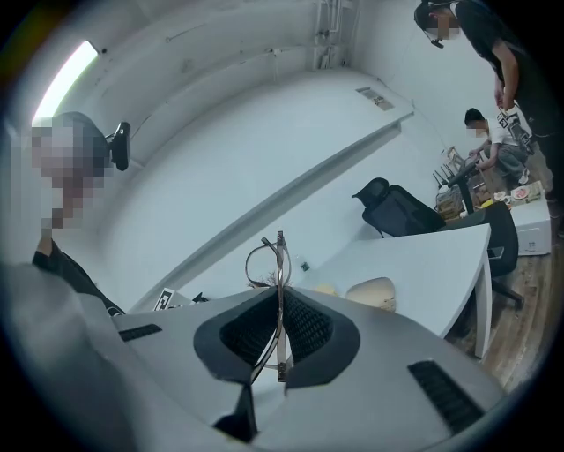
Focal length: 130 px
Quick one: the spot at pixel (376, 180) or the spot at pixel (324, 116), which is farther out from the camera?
The spot at pixel (324, 116).
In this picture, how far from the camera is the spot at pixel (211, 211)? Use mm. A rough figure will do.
I'd say 1080 millimetres.
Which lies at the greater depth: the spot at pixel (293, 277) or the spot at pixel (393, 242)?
The spot at pixel (293, 277) is the farther one.
